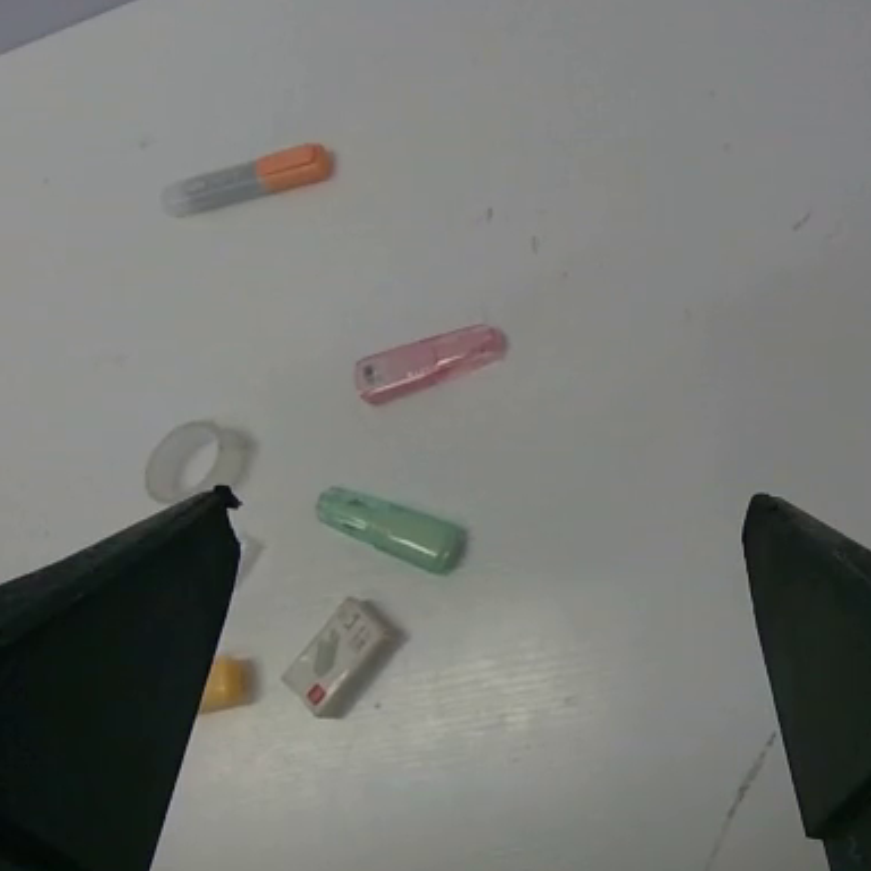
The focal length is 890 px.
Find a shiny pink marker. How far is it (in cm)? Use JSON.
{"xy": [429, 364], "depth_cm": 49.2}
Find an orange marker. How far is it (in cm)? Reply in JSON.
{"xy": [248, 175], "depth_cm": 57.9}
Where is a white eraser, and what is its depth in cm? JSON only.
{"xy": [336, 652], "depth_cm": 44.7}
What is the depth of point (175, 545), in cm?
12.5
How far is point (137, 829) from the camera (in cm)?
11.3
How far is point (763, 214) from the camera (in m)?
0.482
